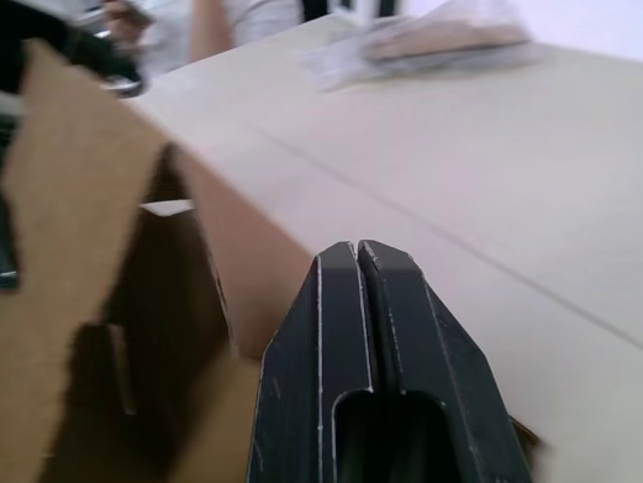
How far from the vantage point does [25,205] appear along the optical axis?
0.144 m

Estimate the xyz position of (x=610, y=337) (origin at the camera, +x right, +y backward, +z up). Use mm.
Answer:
(170, -285, -57)

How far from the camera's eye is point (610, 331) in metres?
0.288

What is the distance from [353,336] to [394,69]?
56.9 centimetres

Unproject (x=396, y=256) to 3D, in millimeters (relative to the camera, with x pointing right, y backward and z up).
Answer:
(13, -84, -2)

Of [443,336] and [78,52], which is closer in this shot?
[443,336]

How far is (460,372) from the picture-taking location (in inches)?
2.53

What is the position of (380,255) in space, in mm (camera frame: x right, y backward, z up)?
(10, -84, -2)

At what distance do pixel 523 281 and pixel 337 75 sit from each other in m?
0.369

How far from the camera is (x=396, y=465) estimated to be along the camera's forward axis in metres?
0.065

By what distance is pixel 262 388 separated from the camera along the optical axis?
0.063 m

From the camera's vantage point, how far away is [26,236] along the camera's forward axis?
0.139 m

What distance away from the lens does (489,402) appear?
0.203 ft

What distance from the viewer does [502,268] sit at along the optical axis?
13.29 inches

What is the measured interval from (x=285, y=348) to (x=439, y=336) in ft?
0.070

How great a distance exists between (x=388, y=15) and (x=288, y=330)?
75.7cm

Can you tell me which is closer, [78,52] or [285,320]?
[285,320]

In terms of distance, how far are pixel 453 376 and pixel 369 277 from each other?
23 mm

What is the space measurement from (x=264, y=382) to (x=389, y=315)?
20 millimetres

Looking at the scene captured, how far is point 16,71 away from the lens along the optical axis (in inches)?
7.06
